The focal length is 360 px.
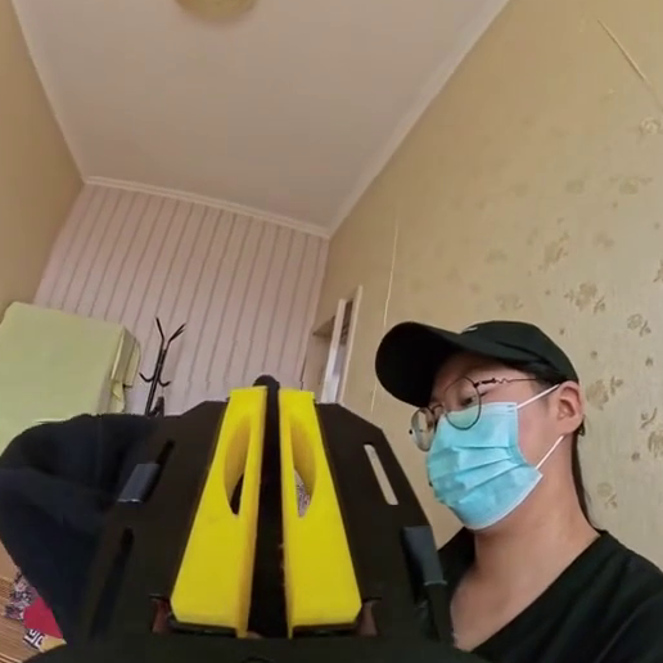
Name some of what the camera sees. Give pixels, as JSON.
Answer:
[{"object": "person", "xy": [577, 639]}]

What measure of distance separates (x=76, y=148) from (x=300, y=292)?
103.45 inches

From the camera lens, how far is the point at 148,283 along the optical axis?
3104mm

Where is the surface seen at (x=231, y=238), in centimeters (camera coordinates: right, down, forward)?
(-95.7, -94.0, 347.3)

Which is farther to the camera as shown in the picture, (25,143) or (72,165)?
(72,165)

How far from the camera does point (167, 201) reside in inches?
133.09

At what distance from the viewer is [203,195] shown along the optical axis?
11.263 feet

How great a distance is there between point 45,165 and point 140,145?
887mm

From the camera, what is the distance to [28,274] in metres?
2.53

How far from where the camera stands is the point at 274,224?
3.65 m

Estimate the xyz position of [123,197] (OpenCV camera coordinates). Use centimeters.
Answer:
(-206.5, -146.6, 325.6)

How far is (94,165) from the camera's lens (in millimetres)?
2944

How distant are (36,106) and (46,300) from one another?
5.835 feet

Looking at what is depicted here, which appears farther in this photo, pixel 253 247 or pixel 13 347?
pixel 253 247

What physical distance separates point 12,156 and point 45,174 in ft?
1.65

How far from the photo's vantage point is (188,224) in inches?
133.08

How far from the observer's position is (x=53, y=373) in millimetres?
2205
